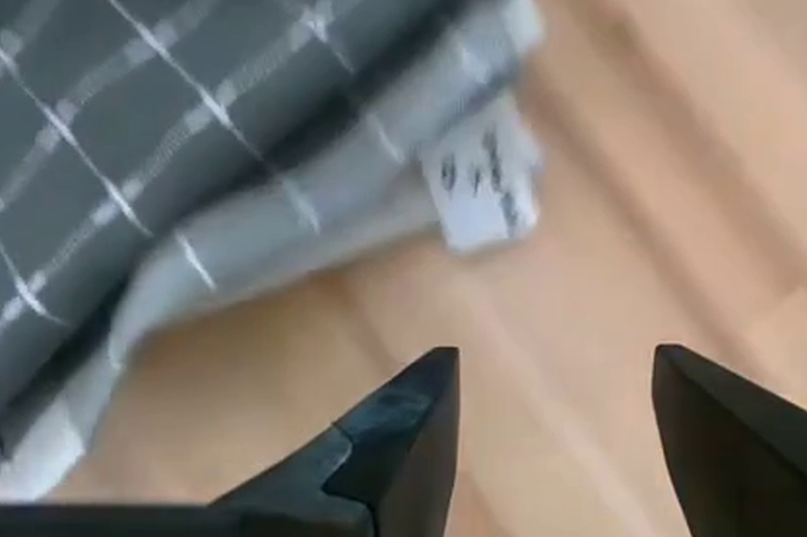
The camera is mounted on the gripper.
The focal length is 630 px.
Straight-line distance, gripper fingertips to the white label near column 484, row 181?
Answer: Roughly 171 millimetres.
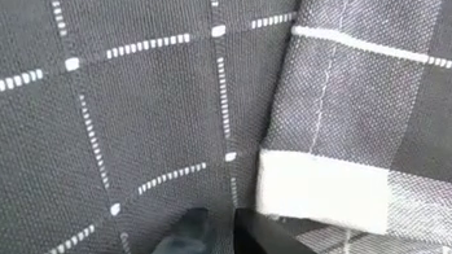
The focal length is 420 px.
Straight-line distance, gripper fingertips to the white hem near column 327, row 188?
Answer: Roughly 32 millimetres.
